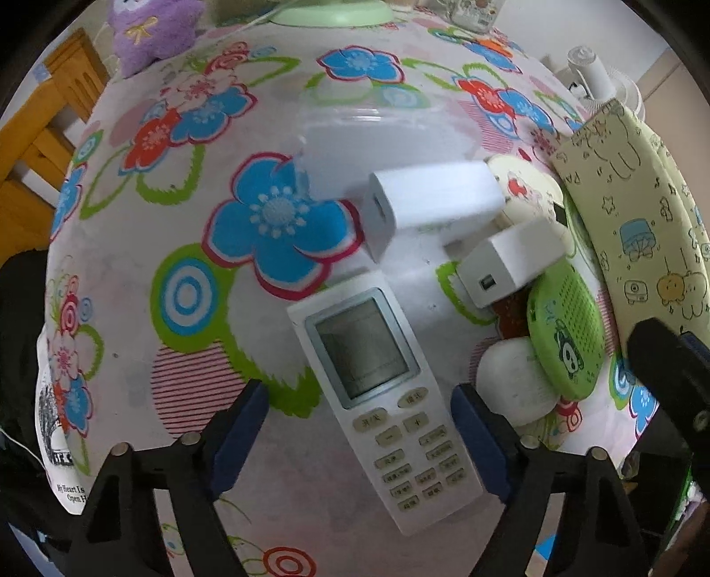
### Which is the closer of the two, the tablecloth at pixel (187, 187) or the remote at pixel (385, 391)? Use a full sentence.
The tablecloth at pixel (187, 187) and the remote at pixel (385, 391) differ in depth, and the closer of them is the remote.

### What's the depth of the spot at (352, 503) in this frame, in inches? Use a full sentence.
In this image, the depth of the spot at (352, 503) is roughly 4.4 inches.

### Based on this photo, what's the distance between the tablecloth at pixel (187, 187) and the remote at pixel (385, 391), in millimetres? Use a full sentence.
Going straight from the tablecloth at pixel (187, 187) to the remote at pixel (385, 391) covers 164 millimetres.

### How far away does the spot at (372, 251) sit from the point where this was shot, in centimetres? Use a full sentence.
The spot at (372, 251) is at a depth of 13.2 centimetres.

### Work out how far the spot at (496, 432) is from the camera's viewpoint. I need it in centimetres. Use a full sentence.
The spot at (496, 432) appears at a camera distance of 7.4 centimetres.

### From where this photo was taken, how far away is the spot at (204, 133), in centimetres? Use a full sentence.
The spot at (204, 133) sits 14.3 centimetres from the camera.

